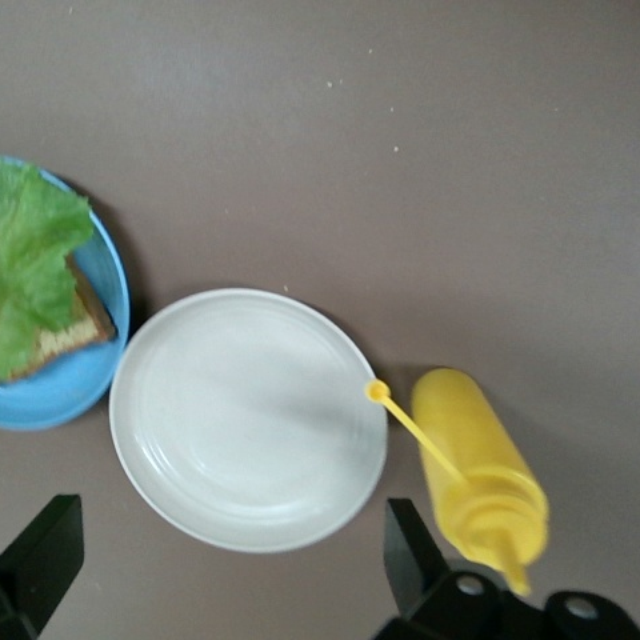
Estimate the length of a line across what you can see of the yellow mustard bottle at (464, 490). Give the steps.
Physical size ≈ 5.1 cm
Edges: (433, 510), (522, 456)
Size in pixels = √((522 - 433)² + (510 - 456)²) = 104 px
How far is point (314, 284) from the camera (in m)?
0.36
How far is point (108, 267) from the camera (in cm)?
37.2
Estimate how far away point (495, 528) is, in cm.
21.5
